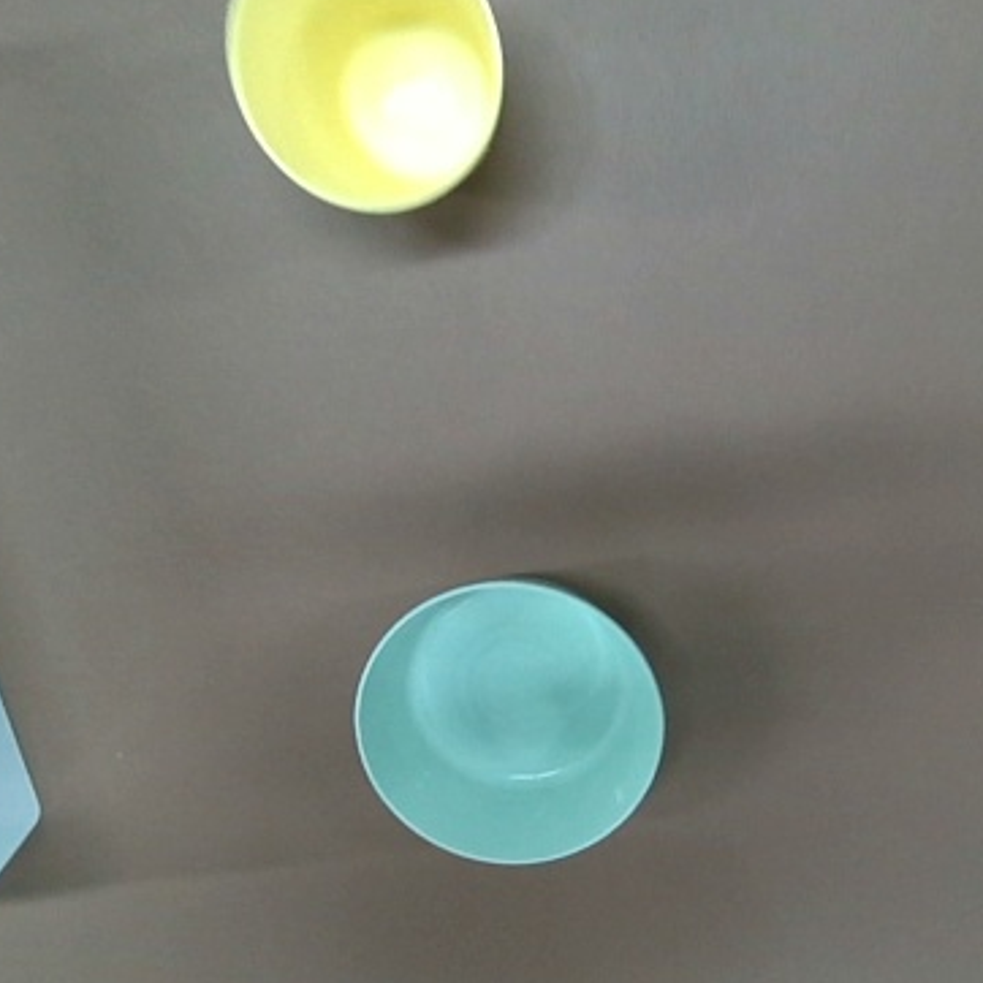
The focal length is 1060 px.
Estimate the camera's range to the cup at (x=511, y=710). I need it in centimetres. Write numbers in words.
forty-six centimetres
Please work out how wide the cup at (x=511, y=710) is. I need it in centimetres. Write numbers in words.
thirteen centimetres
